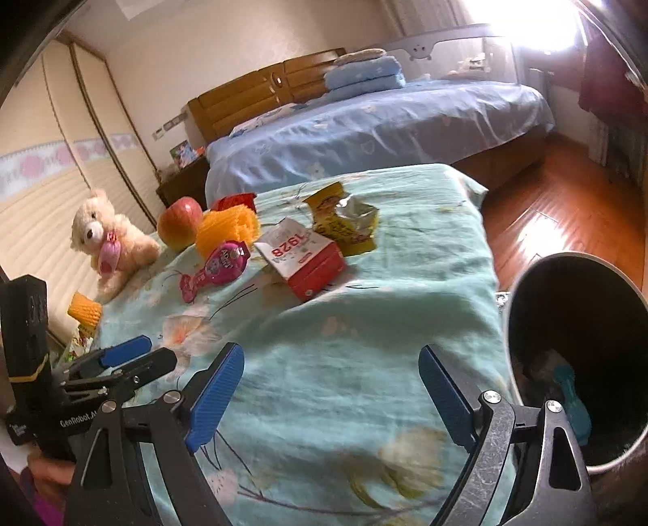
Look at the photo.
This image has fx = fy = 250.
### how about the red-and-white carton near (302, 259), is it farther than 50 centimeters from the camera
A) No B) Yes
A)

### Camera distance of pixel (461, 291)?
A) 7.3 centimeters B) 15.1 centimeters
B)

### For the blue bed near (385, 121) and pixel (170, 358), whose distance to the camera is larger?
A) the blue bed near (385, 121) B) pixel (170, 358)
A)

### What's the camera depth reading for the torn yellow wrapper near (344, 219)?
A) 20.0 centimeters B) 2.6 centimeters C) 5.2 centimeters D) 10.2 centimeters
A)

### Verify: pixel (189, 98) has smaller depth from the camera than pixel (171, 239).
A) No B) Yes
A)

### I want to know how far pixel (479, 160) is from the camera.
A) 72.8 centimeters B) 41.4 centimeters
A)

